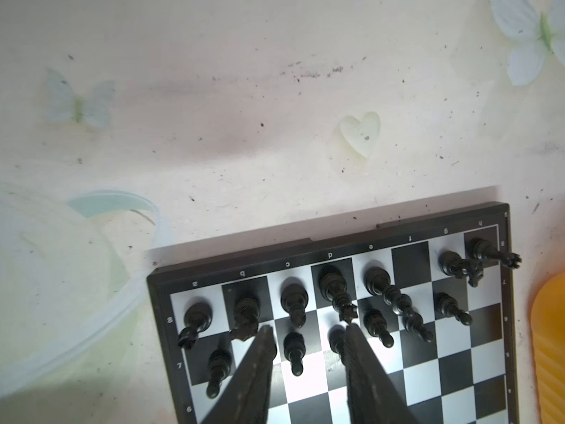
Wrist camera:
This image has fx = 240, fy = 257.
Q: Splitting the image down the middle, would the right piece hold more or less of the board at column 454, row 376 than the left piece?
[A] less [B] more
A: B
Q: Suppose the black pawn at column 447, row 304 were carried across to the other side of the gripper. Would the gripper then be to the left of it, as the camera sees it?
[A] yes [B] no
A: B
Q: A person stands in front of the camera, facing it. Which of their hands, right or left, is nearer to the black pawn?
[A] left [B] right
A: A
